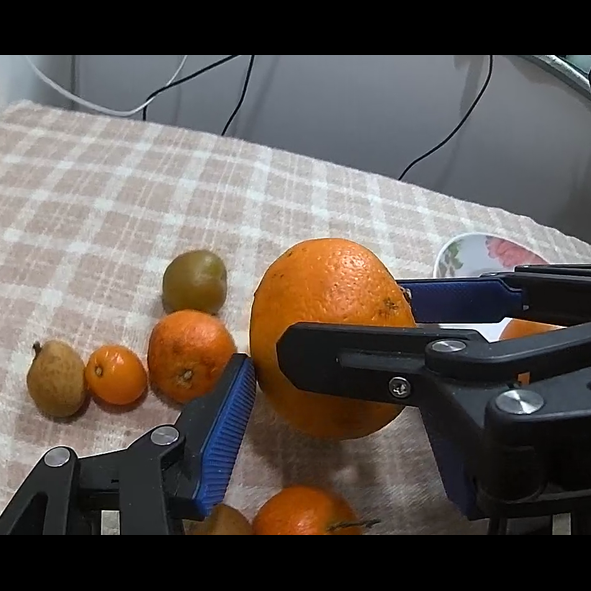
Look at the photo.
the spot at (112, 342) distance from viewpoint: 16 centimetres
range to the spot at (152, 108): 43 centimetres
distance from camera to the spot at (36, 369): 12 centimetres
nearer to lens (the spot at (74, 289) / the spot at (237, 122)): the spot at (74, 289)
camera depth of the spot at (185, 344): 14 centimetres
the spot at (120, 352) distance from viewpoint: 14 centimetres
